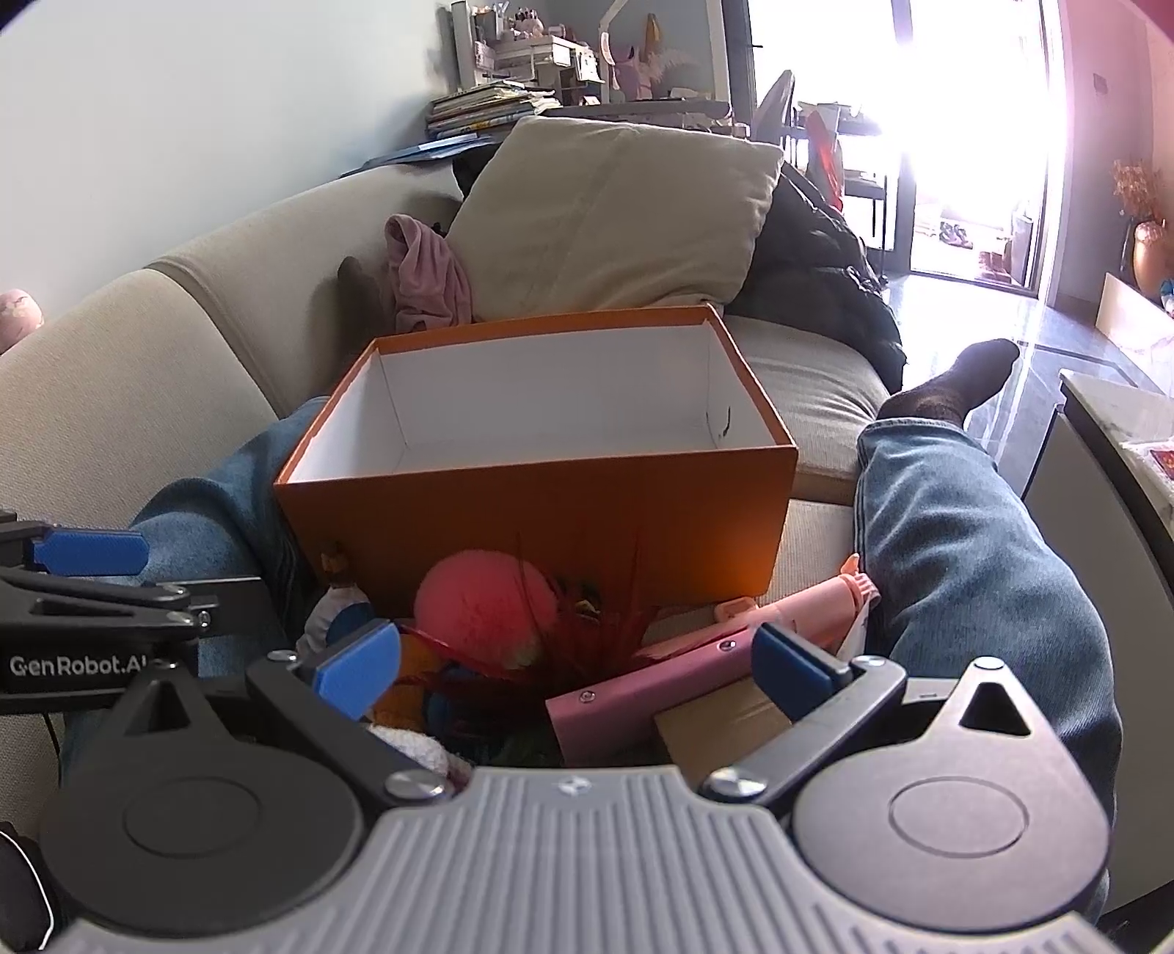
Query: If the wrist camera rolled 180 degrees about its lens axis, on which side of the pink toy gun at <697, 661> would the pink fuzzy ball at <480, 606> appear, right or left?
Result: right
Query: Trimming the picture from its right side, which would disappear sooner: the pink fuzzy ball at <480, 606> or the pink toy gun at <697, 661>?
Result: the pink toy gun
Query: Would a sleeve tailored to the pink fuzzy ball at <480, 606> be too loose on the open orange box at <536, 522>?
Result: no
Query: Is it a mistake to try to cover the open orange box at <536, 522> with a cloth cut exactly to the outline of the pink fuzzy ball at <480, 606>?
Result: yes
